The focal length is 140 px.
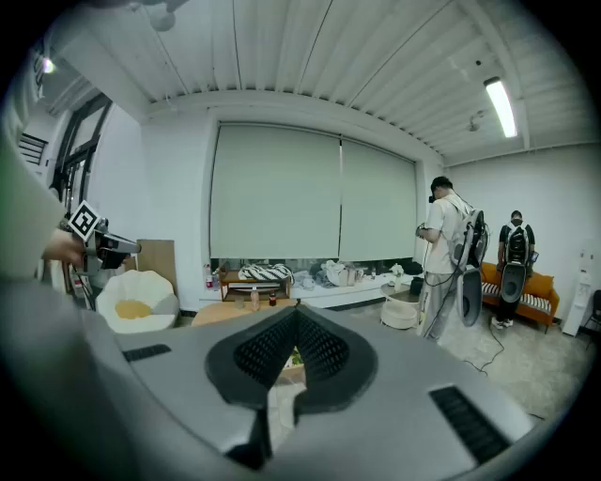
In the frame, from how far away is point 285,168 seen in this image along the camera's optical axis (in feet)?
5.642

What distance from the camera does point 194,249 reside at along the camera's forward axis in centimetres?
141.3

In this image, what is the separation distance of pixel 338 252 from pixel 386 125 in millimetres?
2173

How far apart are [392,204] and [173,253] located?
10.740 ft

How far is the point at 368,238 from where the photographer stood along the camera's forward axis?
2.064 metres

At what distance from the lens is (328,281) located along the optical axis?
5.930 ft

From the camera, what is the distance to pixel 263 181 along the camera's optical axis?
1.686 m

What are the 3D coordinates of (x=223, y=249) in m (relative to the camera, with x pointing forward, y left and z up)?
(1.674, 0.927, -0.137)

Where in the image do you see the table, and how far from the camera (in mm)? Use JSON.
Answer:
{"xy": [218, 310], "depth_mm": 1066}

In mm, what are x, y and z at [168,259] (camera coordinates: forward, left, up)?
(1340, 1538, -253)

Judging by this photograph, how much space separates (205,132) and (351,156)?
2.015 metres

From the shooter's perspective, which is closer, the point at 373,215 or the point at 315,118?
the point at 315,118

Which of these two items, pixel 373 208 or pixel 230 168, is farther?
pixel 373 208

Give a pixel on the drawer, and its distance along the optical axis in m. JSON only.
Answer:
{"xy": [292, 361], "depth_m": 0.752}

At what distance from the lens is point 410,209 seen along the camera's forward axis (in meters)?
2.217

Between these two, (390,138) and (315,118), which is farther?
(390,138)

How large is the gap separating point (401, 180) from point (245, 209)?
8.710 ft

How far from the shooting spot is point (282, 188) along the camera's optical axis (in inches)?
68.46

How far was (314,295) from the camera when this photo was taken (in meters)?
1.758
